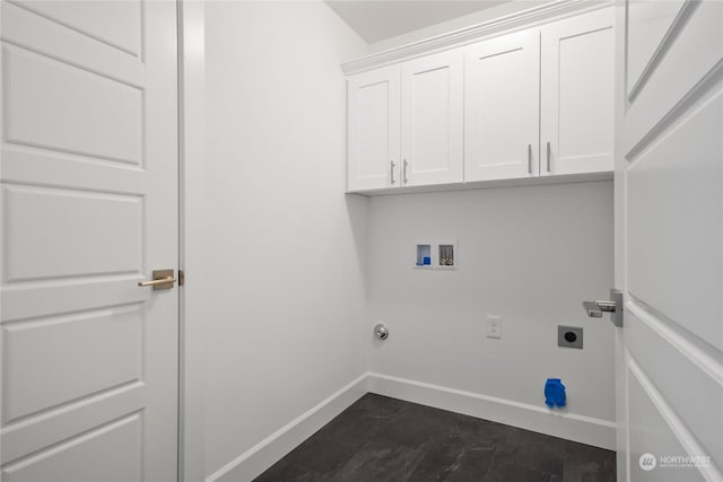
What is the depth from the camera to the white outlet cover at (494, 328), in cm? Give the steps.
Edge pixels: (494, 315), (493, 338)
Real size across the line of sight ≈ 14.0 cm
Size in the image = √((494 − 493)² + (338 − 315)²) = 23 px
Focal length ≈ 360 px
Depth = focal length × real size ÷ size in the image = 360 × 14.0 ÷ 23 = 219.1 cm
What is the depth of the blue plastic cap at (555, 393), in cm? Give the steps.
Edge pixels: (555, 378), (555, 408)
Real size across the line of sight ≈ 16.5 cm
Size in the image = 408 − 378 = 30 px
Depth = focal length × real size ÷ size in the image = 360 × 16.5 ÷ 30 = 198.0 cm
